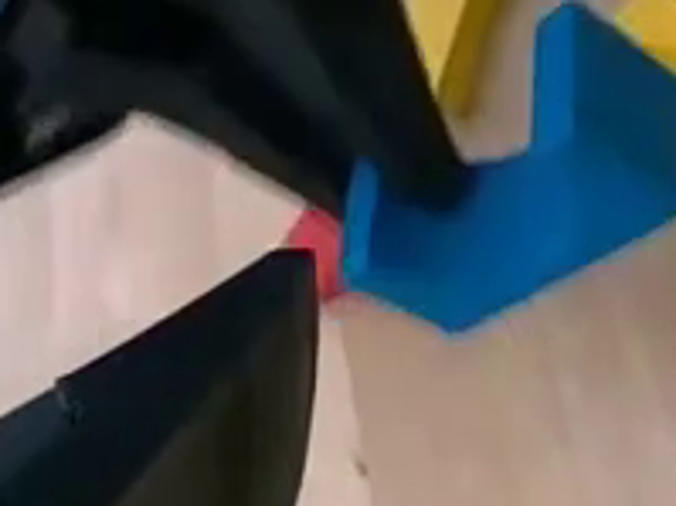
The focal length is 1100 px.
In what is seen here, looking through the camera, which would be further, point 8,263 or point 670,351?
point 8,263

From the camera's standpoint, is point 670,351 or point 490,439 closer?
point 670,351

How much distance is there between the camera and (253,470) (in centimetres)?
8.9

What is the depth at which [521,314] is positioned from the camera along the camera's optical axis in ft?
0.984

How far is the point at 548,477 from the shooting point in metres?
0.280

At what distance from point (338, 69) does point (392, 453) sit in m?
0.152

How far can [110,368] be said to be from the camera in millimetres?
84

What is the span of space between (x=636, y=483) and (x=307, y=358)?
181 mm

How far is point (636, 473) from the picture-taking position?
26.3 centimetres

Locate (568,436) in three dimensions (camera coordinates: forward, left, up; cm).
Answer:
(27.9, -5.9, -4.6)

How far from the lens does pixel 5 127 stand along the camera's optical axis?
244mm

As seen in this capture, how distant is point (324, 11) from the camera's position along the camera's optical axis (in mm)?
198

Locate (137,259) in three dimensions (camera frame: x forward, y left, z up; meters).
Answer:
(0.432, 0.074, -0.001)

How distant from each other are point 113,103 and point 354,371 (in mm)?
143

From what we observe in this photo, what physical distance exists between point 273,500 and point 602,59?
105 millimetres

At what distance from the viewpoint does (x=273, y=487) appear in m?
0.095

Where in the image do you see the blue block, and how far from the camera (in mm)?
(531, 188), 188 mm

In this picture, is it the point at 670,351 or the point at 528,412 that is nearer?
the point at 670,351
